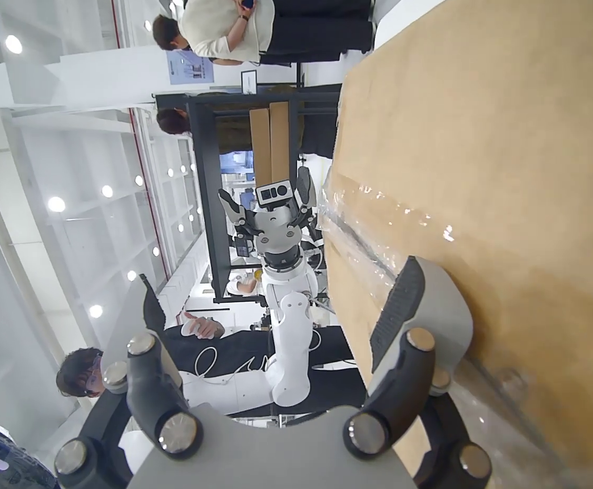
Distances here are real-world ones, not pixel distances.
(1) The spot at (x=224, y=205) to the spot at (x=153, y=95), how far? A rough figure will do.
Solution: approximately 3.75 m
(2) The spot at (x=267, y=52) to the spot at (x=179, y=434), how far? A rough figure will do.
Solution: approximately 2.01 m
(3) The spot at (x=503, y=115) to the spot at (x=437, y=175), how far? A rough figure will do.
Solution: approximately 0.03 m
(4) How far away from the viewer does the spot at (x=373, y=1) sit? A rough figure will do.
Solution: approximately 1.66 m
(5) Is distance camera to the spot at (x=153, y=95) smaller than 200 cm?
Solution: no
